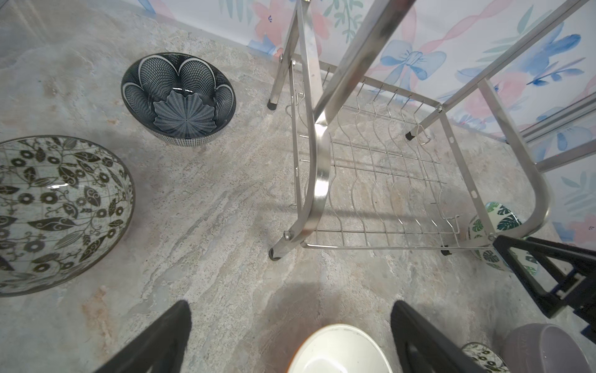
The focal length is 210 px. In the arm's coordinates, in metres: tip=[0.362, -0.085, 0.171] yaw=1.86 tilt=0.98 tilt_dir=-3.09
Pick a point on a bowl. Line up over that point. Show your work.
Bowl: pixel (67, 187)
Spot straight below the gripper: (243, 308)
Offset right in the picture ≈ -0.180 m
Offset up in the picture ≈ 0.100 m
Picture right, in the arm's axes = (cos(yaw), sin(yaw)) = (cos(1.86), sin(1.86)) = (-0.285, 0.958)
Picture up, in the arm's axes = (-sin(yaw), cos(yaw)) = (-0.958, -0.285)
Move = offset right × picture right + offset up × picture up = -0.180 × (-0.285, 0.958) + 0.100 × (-0.958, -0.285) = (-0.045, -0.201) m
New position = tip + move = (0.362, -0.085) + (-0.045, -0.201) = (0.317, -0.286) m
Length of the move = √((-0.045)² + (-0.201)²) = 0.206 m
Already lined up (within 0.02 m)? 0.206 ≥ 0.02, so no
